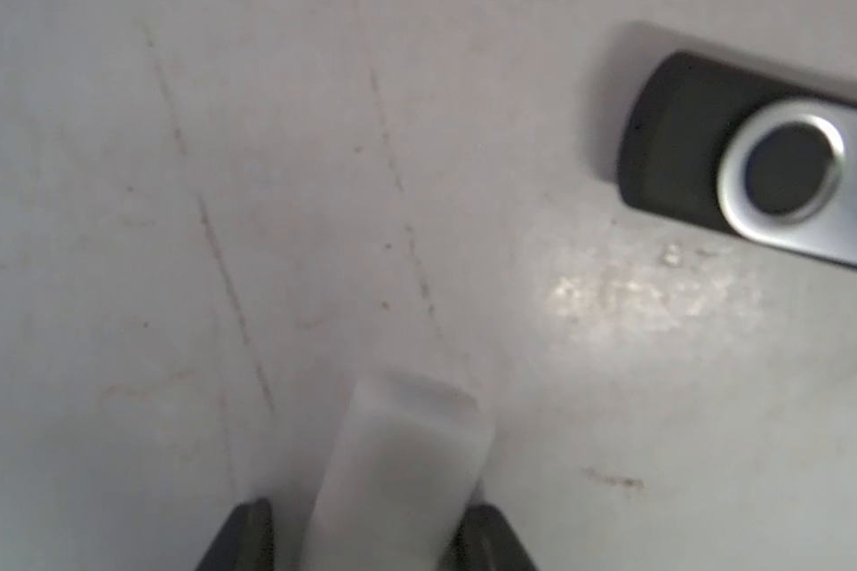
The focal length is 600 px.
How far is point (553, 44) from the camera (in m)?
0.076
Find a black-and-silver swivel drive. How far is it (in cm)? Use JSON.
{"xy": [827, 168], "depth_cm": 7.1}
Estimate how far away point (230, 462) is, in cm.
9.3
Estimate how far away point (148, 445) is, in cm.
9.2
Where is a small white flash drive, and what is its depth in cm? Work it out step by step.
Pixel: (401, 506)
Endpoints: (311, 514), (441, 565)
Size in the image = √((441 - 311)² + (565 - 514)²) = 140 px
Real size ≈ 2.1 cm
Depth = focal length · real size / size in the image = 600 · 2.1 / 140 = 9.0 cm
